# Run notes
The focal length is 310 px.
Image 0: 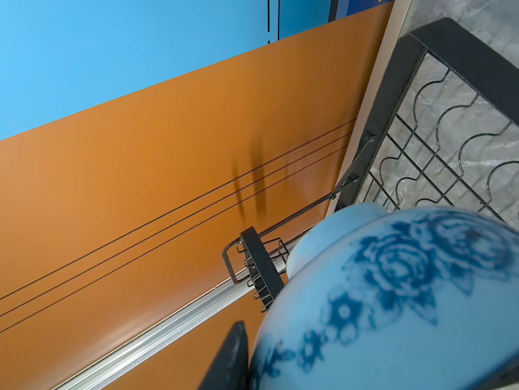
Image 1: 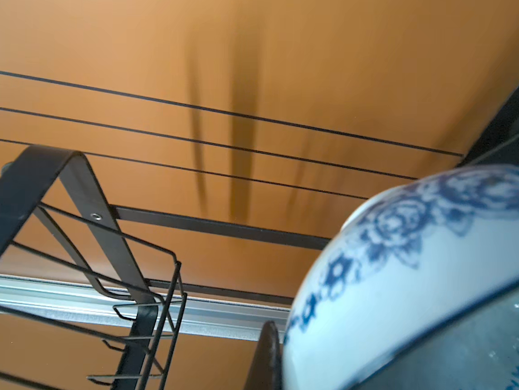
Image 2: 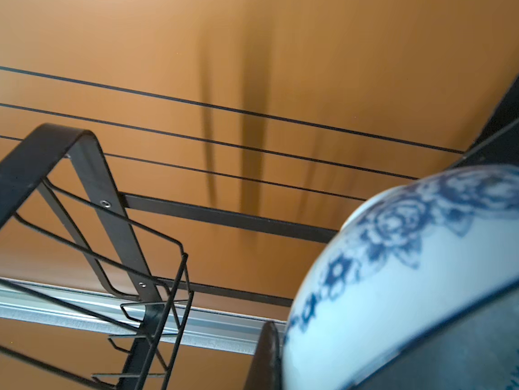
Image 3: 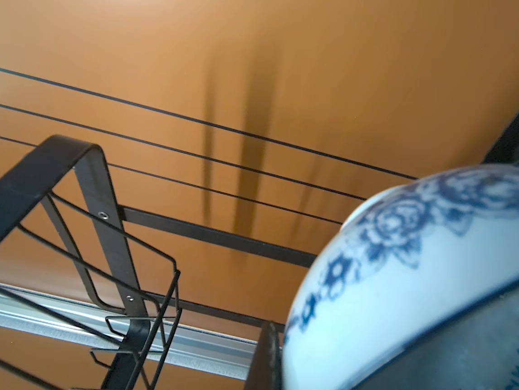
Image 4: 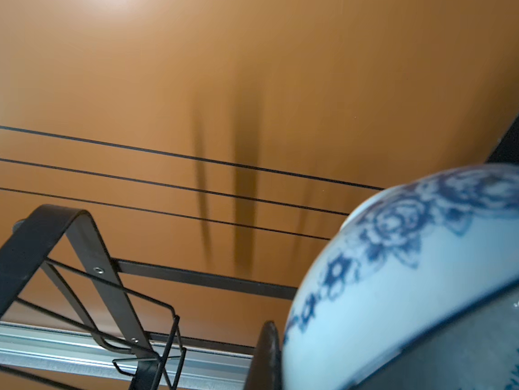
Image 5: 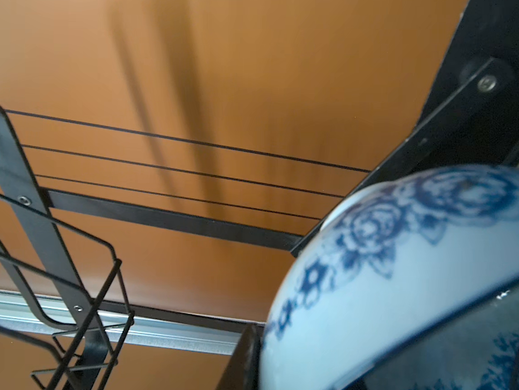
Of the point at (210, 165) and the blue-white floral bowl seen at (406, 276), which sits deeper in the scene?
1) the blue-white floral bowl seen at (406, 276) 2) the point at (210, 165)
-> 2
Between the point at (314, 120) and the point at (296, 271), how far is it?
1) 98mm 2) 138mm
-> 2
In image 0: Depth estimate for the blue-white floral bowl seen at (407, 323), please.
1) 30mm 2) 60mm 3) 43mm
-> 2
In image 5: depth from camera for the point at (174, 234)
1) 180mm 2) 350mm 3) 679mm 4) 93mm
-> 2
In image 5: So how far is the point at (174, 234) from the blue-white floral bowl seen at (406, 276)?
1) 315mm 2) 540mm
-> 1
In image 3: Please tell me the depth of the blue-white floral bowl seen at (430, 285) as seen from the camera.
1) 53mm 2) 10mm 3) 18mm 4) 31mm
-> 1
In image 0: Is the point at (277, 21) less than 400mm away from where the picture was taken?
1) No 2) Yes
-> 2
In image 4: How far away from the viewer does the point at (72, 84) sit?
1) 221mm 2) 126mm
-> 1
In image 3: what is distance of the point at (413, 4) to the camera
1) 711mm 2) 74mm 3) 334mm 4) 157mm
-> 4
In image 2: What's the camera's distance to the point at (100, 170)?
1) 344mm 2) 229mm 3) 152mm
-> 3
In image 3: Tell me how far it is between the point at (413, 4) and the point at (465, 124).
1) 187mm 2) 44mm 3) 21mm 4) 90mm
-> 4
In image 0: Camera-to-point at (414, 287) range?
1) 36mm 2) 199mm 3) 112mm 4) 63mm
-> 4
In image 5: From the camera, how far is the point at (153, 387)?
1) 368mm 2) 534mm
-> 2
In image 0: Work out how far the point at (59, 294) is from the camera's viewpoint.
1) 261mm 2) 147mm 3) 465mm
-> 3
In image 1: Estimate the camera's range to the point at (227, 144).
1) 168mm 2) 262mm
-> 2
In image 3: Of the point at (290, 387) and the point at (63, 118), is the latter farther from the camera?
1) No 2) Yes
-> 2
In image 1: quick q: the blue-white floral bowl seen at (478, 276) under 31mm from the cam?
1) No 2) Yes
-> 1
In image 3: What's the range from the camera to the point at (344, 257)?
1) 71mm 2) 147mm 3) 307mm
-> 1
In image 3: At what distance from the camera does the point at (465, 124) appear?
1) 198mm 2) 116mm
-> 1
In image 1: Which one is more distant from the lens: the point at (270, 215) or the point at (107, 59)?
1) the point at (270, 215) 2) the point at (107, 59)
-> 1
